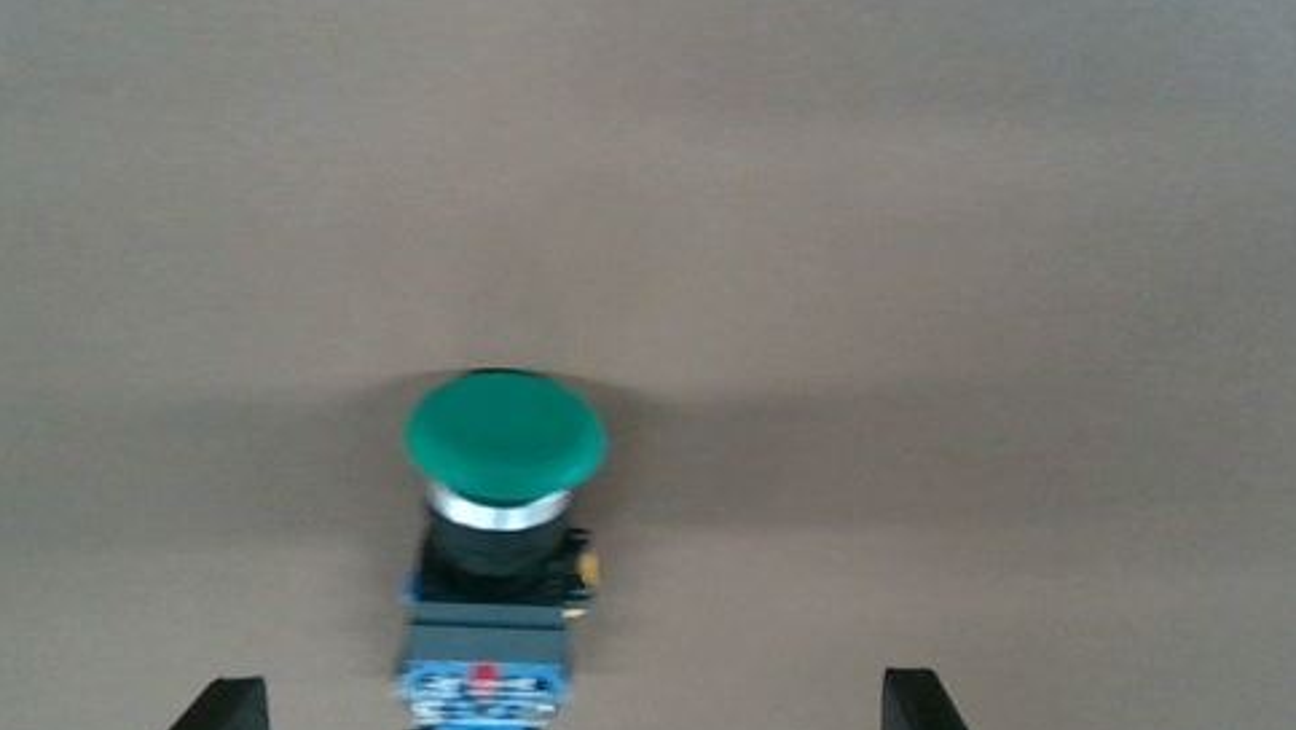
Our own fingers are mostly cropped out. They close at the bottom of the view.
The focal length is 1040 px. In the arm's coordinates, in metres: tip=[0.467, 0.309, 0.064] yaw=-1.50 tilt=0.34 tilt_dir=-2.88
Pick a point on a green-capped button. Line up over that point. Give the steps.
Green-capped button: at (505, 438)
Going straight down, the gripper lands at: (578, 515)
Gap right in the image: about -0.014 m
Gap up in the image: about 0.017 m
Image right, in the arm's axes = (cos(yaw), sin(yaw)) = (cos(-1.50), sin(-1.50)) = (0.071, -0.997)
Image up, in the arm's axes = (-sin(yaw), cos(yaw)) = (0.997, 0.071)
Move = gap right * image right + gap up * image up = -0.014 * (0.071, -0.997) + 0.017 * (0.997, 0.071) = (0.016, 0.015) m
New position = tip + move = (0.467, 0.309) + (0.016, 0.015) = (0.483, 0.324) m
Length of the move = sqrt(0.016^2 + 0.015^2) = 0.022 m
Already lined up (within 0.02 m)? 0.022 >= 0.02, so no
